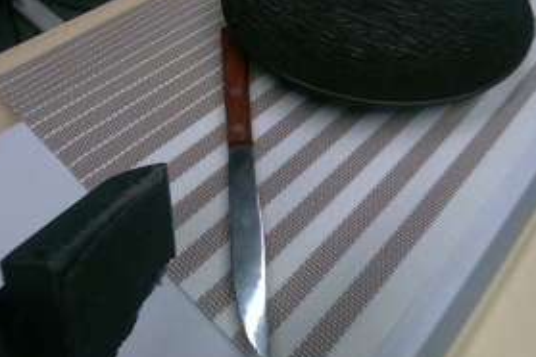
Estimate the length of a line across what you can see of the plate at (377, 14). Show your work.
Physical size ≈ 20.1 cm
Edge pixels: (225, 14), (531, 14)
Size in pixels = 531 - 225 = 306 px
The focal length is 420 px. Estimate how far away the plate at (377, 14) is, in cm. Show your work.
Depth = focal length × physical size / size in pixels = 420 × 20.1 / 306 = 27.6 cm
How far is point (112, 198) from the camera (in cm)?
7.2
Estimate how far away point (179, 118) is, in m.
0.240
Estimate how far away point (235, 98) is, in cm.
23.7
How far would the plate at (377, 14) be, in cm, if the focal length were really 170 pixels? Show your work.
Depth = focal length × physical size / size in pixels = 170 × 20.1 / 306 = 11.2 cm
